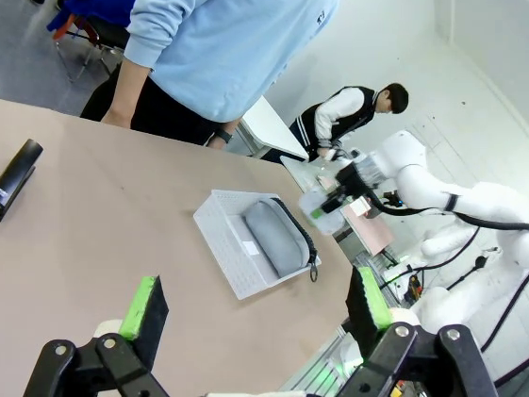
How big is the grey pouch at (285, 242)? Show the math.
Real size: about 18.7 cm
Endpoints: (258, 200), (302, 268)
Apparent size = sqrt((302 - 258)^2 + (268 - 200)^2) = 81 px
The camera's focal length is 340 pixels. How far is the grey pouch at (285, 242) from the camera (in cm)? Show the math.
Depth = focal length * real size / apparent size = 340 * 18.7 / 81 = 78.5 cm
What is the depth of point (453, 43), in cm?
275.6
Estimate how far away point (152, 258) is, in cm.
52.2
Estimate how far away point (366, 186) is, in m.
0.85
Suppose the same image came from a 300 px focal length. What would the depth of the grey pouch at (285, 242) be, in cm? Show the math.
Depth = focal length * real size / apparent size = 300 * 18.7 / 81 = 69.3 cm
